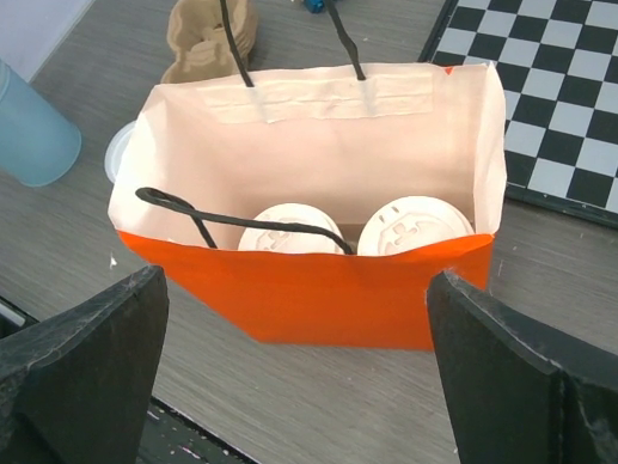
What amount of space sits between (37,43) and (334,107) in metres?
0.71

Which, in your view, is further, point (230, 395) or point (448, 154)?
point (230, 395)

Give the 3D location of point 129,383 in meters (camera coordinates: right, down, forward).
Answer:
(-0.041, 0.035, 0.120)

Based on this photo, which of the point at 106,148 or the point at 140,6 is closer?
the point at 106,148

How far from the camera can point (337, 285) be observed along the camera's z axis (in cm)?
30.6

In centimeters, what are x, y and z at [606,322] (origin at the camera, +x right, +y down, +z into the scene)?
(26.6, 8.0, 46.1)

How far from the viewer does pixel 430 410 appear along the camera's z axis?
0.47 metres

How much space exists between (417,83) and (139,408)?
250mm

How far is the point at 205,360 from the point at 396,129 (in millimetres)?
320

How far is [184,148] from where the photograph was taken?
0.36 meters

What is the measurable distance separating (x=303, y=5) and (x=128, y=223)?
508 millimetres

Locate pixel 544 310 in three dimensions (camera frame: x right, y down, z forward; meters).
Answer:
(0.217, 0.072, 0.477)

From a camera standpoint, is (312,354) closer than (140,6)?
Yes

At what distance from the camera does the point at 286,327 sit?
0.44 metres

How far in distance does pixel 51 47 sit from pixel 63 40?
0.04 m

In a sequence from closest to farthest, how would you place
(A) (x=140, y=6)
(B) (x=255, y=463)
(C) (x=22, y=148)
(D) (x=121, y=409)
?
(D) (x=121, y=409), (B) (x=255, y=463), (C) (x=22, y=148), (A) (x=140, y=6)

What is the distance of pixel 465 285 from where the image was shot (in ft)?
0.42

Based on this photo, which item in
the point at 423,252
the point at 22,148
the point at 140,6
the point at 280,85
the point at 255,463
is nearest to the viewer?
the point at 423,252

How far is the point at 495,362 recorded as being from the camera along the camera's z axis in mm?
100

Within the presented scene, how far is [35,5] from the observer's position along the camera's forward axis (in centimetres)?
80.3

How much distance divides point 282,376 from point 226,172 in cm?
22.0

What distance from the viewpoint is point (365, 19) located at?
665 millimetres

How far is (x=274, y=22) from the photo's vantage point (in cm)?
70.2
